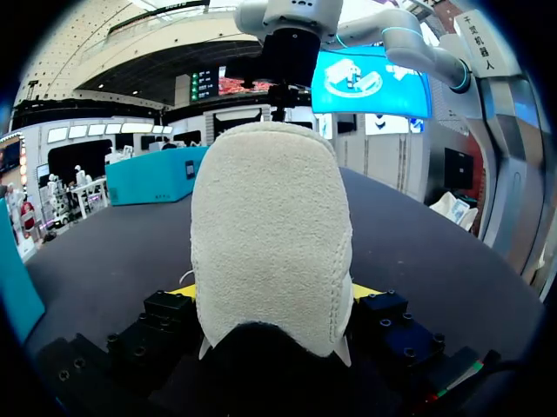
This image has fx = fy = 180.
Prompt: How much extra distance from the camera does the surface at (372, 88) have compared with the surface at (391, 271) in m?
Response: 0.90 m.

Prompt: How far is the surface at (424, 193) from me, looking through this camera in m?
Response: 1.43 m.

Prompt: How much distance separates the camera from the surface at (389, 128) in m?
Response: 3.18 m.

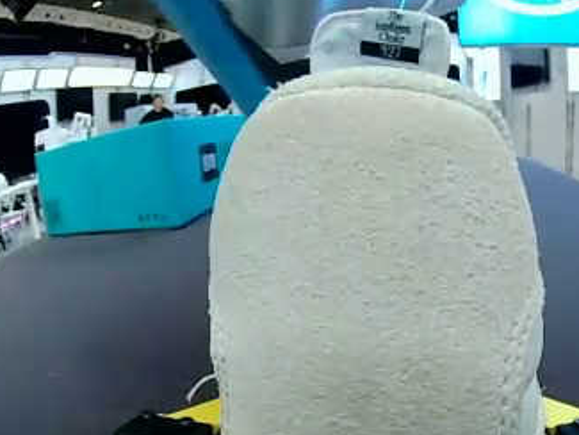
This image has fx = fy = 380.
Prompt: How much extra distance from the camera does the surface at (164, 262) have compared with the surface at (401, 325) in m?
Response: 0.31 m.

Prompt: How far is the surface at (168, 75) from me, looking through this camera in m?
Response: 6.77 m.

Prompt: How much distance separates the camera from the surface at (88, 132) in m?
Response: 5.45 m.

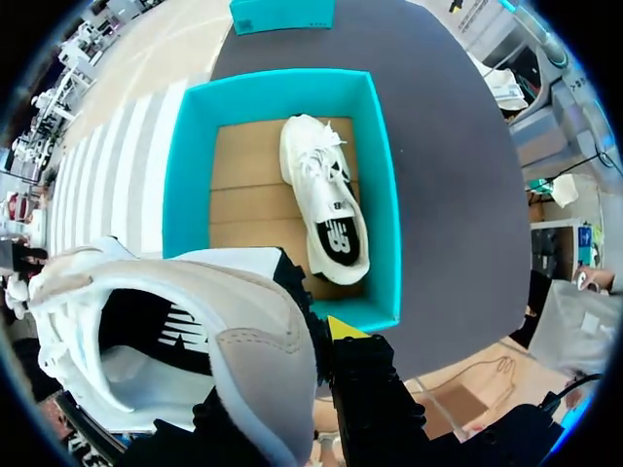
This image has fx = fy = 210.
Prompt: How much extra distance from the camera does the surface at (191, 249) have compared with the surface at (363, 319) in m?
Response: 0.04 m.

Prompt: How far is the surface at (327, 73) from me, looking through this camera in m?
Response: 0.24 m.

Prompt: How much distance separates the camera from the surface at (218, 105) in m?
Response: 0.29 m.

